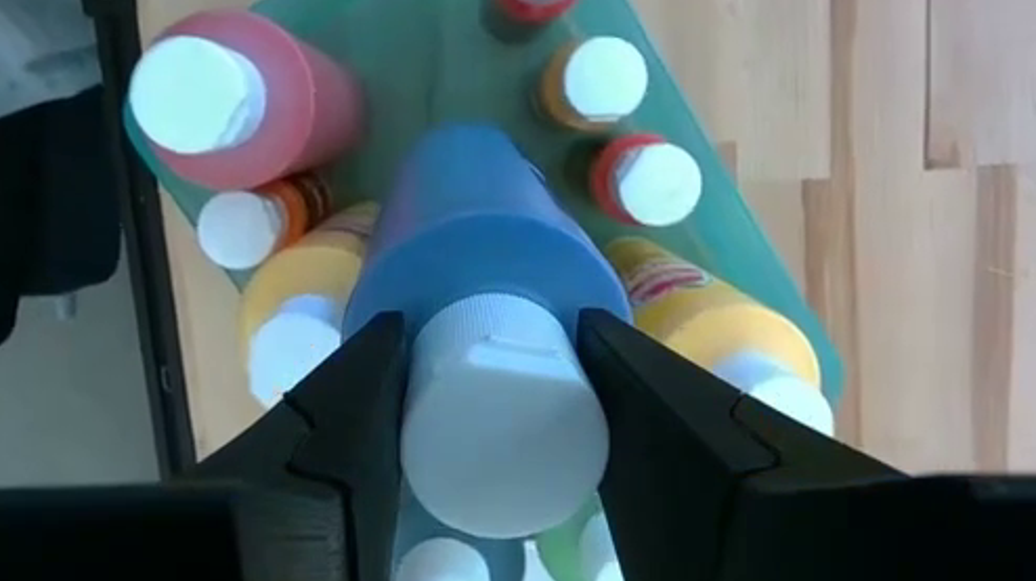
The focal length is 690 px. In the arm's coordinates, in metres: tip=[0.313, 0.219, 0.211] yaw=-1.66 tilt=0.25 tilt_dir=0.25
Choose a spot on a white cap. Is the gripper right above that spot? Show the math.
White cap: at (502, 412)
Where the gripper would land: (507, 344)
Gap right in the image ≈ -0.001 m
Gap up in the image ≈ -0.002 m
Image right, in the arm's axes = (cos(yaw), sin(yaw)) = (cos(-1.66), sin(-1.66)) = (-0.089, -0.996)
Image up, in the arm's axes = (-sin(yaw), cos(yaw)) = (0.996, -0.089)
Move = gap right × image right + gap up × image up = -0.001 × (-0.089, -0.996) + (-0.002) × (0.996, -0.089) = (-0.002, 0.001) m
New position = tip + move = (0.313, 0.219) + (-0.002, 0.001) = (0.311, 0.220) m
Length of the move = √((-0.002)² + 0.001²) = 0.002 m
Lined up (within 0.02 m)? 0.002 < 0.02, so yes
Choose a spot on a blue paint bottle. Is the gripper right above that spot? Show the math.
Blue paint bottle: at (489, 267)
Where the gripper would land: (507, 344)
Gap right in the image ≈ -0.003 m
Gap up in the image ≈ 0.013 m
Image right, in the arm's axes = (cos(yaw), sin(yaw)) = (cos(-1.66), sin(-1.66)) = (-0.089, -0.996)
Image up, in the arm's axes = (-sin(yaw), cos(yaw)) = (0.996, -0.089)
Move = gap right × image right + gap up × image up = -0.003 × (-0.089, -0.996) + 0.013 × (0.996, -0.089) = (0.013, 0.002) m
New position = tip + move = (0.313, 0.219) + (0.013, 0.002) = (0.326, 0.221) m
Length of the move = √(0.013² + 0.002²) = 0.013 m
Lined up (within 0.02 m)? 0.013 < 0.02, so yes
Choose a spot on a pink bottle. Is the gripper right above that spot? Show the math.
Pink bottle: at (246, 101)
Where the gripper would land: (507, 344)
Gap right in the image ≈ -0.062 m
Gap up in the image ≈ 0.043 m
Image right, in the arm's axes = (cos(yaw), sin(yaw)) = (cos(-1.66), sin(-1.66)) = (-0.089, -0.996)
Image up, in the arm's axes = (-sin(yaw), cos(yaw)) = (0.996, -0.089)
Move = gap right × image right + gap up × image up = -0.062 × (-0.089, -0.996) + 0.043 × (0.996, -0.089) = (0.048, 0.058) m
New position = tip + move = (0.313, 0.219) + (0.048, 0.058) = (0.361, 0.277) m
Length of the move = √(0.048² + 0.058²) = 0.075 m
Lined up (within 0.02 m)? 0.075 ≥ 0.02, so no
